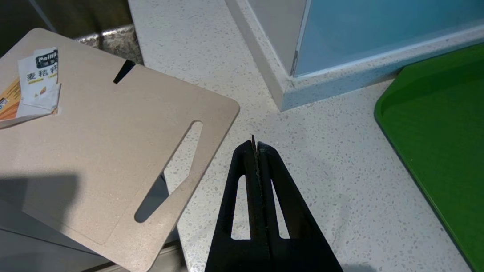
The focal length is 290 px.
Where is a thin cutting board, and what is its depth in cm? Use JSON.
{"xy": [72, 165], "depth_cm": 35.8}
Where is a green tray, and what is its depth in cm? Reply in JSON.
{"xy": [444, 109], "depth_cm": 37.4}
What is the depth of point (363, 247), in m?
0.300
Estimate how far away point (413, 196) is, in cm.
32.2
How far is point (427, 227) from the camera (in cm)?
30.6
